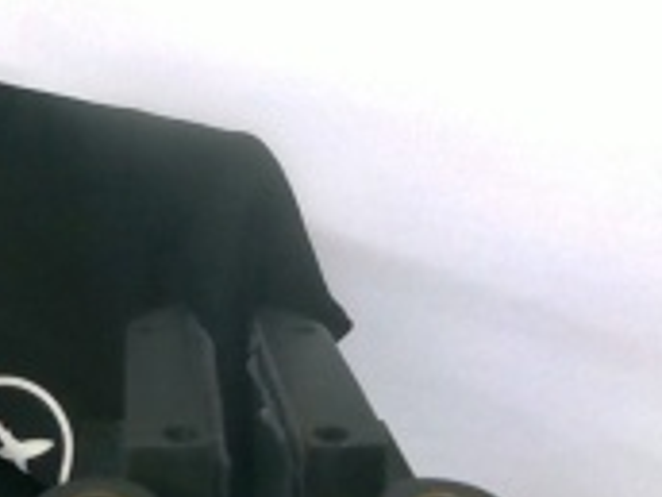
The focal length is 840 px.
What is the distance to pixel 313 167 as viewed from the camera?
0.219 meters

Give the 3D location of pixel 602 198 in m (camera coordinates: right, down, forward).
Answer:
(0.061, -0.011, 0.216)

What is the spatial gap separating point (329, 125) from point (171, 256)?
0.094 meters

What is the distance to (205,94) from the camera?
0.776ft

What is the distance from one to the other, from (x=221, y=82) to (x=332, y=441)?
17.5 centimetres

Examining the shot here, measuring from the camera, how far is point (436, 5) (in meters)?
0.265

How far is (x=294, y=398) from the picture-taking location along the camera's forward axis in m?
0.086

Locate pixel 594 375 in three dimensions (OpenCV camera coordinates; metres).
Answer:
(0.052, 0.026, 0.183)

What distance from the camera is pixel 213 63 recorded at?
246 mm

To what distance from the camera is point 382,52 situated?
0.822 feet

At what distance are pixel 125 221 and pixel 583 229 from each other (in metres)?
0.109

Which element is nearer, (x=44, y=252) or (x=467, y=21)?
(x=44, y=252)

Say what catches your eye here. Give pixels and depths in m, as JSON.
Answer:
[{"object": "small white round logo", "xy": [9, 429], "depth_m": 0.130}]

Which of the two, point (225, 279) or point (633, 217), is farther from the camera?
point (633, 217)

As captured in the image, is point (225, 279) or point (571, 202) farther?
point (571, 202)

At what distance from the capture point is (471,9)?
0.264 meters

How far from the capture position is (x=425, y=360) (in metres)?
0.183

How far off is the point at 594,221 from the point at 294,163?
0.233 feet
